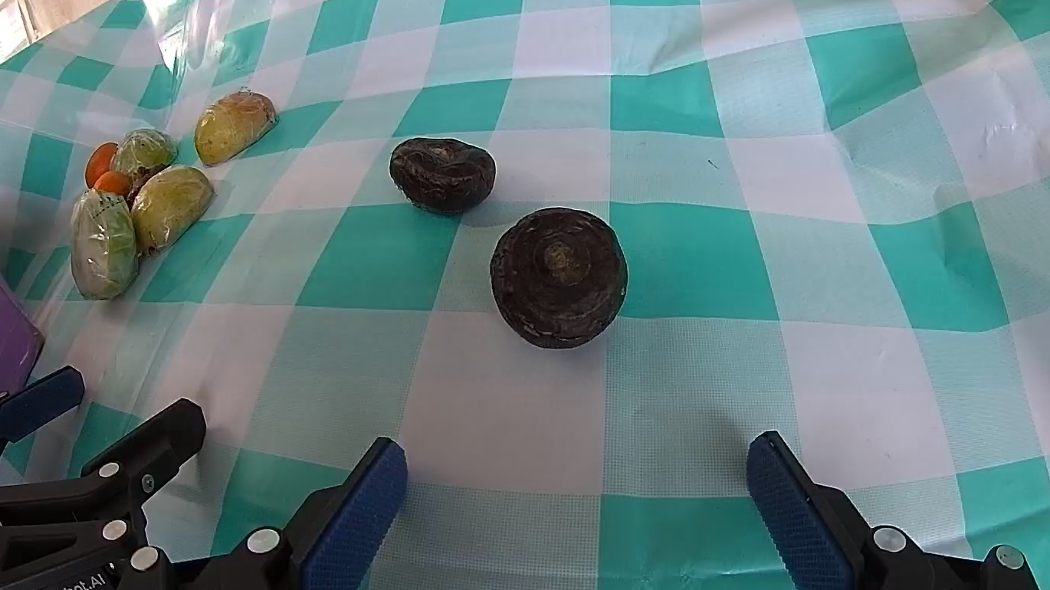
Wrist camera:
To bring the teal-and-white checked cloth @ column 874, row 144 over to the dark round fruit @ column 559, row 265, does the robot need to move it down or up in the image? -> down
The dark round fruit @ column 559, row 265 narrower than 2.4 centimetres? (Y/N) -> N
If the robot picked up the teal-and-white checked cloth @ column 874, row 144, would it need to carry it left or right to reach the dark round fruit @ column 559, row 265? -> left
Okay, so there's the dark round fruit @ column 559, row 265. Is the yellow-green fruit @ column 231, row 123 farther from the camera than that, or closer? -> farther
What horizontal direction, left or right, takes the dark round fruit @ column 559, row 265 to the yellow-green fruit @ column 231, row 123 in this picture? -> left
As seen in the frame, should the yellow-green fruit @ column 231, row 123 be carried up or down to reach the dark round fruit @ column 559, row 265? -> down
